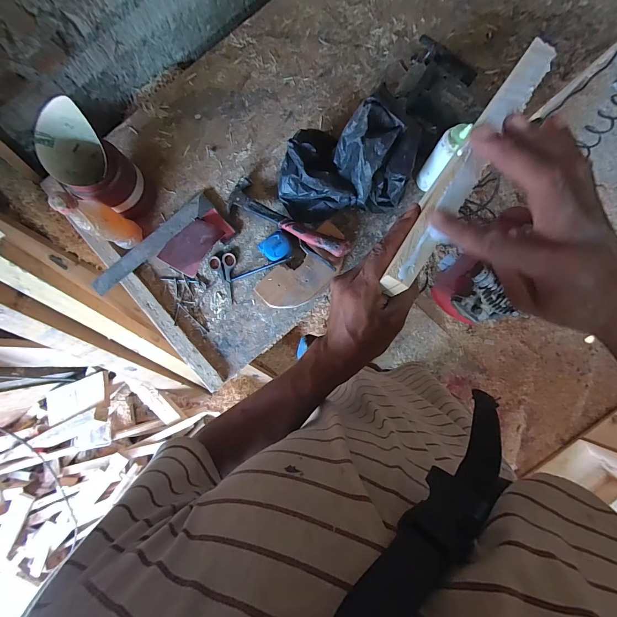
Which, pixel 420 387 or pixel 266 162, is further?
pixel 266 162

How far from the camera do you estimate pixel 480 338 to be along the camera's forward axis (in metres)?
1.448

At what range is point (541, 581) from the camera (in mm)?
152

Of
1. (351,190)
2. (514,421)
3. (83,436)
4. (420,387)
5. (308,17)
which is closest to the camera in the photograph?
(420,387)

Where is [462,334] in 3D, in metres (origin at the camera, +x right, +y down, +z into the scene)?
(0.709, 0.121, 1.453)

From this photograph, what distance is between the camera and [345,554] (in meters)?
0.158

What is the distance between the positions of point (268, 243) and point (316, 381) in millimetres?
381

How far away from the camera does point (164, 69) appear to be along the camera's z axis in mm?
799

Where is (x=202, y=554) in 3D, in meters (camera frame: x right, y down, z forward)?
(-0.057, 0.133, 0.170)

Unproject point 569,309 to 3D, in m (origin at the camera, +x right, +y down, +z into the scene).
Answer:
(0.193, 0.001, 0.233)

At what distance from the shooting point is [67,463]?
3.863 ft

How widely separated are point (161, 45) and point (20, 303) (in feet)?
2.264

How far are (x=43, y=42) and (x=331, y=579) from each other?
0.944 metres

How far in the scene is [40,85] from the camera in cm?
65.7

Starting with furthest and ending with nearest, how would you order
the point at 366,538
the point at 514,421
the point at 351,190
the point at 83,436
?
the point at 514,421 → the point at 83,436 → the point at 351,190 → the point at 366,538

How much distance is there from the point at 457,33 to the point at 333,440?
91.5cm

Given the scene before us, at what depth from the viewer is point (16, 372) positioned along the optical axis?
97.5 centimetres

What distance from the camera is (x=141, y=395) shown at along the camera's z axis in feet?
3.601

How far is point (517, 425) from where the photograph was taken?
1398 mm

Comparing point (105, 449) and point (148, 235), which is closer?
point (148, 235)

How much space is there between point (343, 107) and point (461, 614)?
80.9cm

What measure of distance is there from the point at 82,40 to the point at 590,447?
2.131m

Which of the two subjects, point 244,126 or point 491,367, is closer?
point 244,126
